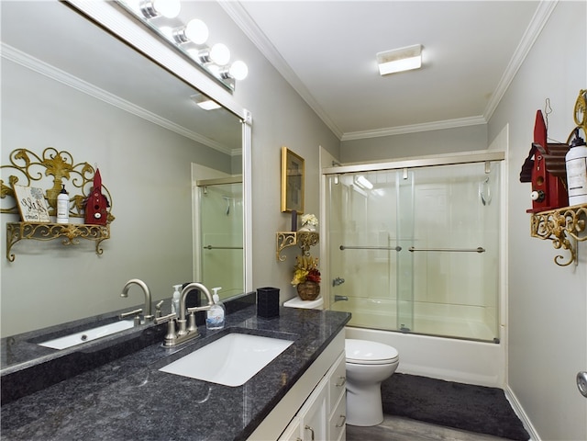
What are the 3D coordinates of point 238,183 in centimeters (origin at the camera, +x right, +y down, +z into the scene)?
(-30, -20, 171)

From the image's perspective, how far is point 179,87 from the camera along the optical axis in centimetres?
135

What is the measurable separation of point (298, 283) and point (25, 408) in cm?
170

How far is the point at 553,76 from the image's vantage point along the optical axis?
1.55 metres

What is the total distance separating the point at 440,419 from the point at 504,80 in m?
2.46

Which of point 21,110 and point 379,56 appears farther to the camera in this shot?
point 379,56

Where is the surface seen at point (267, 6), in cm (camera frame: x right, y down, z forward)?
(-14, -114, 169)

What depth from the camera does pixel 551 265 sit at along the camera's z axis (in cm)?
156

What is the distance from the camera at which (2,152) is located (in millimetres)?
746

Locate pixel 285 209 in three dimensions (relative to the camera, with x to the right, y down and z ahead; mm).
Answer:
(-56, -75, 2246)

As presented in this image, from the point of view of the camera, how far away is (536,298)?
180cm

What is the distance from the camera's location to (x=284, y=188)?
88.0 inches

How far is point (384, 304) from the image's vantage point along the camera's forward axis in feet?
10.2

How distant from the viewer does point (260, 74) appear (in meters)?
2.02

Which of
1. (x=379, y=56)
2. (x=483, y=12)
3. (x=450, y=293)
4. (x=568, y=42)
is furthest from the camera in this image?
(x=450, y=293)

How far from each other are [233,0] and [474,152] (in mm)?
2821

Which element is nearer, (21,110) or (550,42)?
(21,110)

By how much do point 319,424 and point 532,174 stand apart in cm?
143

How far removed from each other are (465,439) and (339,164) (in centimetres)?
273

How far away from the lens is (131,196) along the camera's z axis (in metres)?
1.10

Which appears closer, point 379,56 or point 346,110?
point 379,56

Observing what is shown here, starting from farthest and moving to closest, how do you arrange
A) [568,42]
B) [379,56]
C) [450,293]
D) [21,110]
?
[450,293] → [379,56] → [568,42] → [21,110]

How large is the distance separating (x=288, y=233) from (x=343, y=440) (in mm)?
1198
